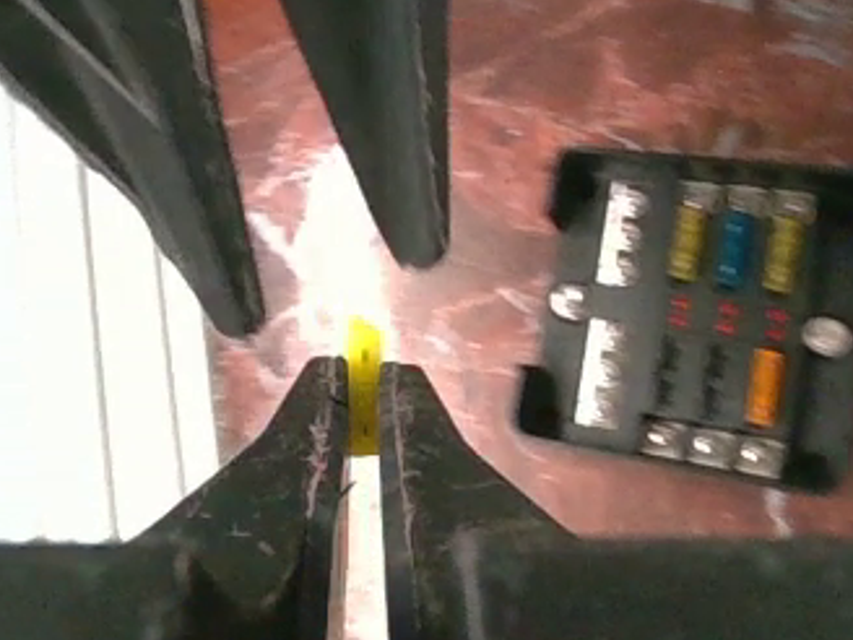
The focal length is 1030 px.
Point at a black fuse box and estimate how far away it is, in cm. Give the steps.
Pixel: (708, 323)
Opposite edges: (682, 462), (730, 159)
Size in pixels = √((730 - 682)² + (462 - 159)²) = 307 px
Actual size ≈ 8.3 cm
Depth = focal length × actual size / size in pixels = 1030 × 8.3 / 307 = 27.8 cm
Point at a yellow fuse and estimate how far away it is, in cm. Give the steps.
Pixel: (695, 209)
Opposite edges: (679, 278), (702, 182)
Size in pixels = √((702 - 679)² + (278 - 182)²) = 99 px
Actual size ≈ 2.8 cm
Depth = focal length × actual size / size in pixels = 1030 × 2.8 / 99 = 29.1 cm
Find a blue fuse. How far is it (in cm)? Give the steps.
Pixel: (737, 248)
Opposite edges: (729, 290), (749, 188)
Size in pixels = √((749 - 729)² + (290 - 188)²) = 104 px
Actual size ≈ 2.9 cm
Depth = focal length × actual size / size in pixels = 1030 × 2.9 / 104 = 28.7 cm
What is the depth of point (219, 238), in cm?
14.8
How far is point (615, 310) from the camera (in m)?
0.284
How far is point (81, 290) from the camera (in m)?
0.385
